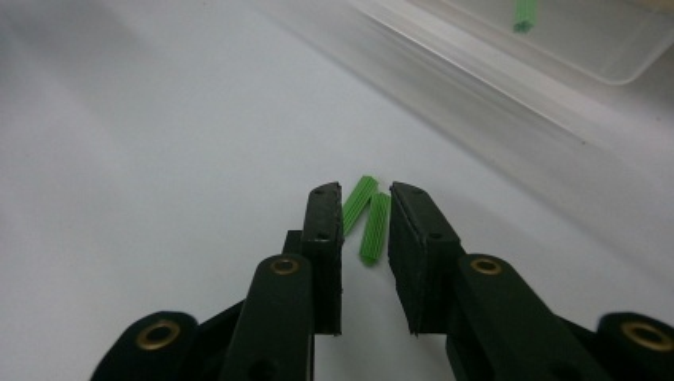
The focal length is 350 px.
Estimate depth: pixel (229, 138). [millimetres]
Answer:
149 millimetres
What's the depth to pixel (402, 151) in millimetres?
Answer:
135 millimetres
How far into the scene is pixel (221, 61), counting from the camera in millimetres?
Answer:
169 millimetres
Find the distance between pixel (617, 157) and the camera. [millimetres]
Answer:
123 millimetres
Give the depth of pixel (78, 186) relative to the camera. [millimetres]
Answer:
149 millimetres
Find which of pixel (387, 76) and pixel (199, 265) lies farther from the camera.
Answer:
pixel (387, 76)
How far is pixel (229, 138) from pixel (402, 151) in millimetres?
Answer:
74 millimetres
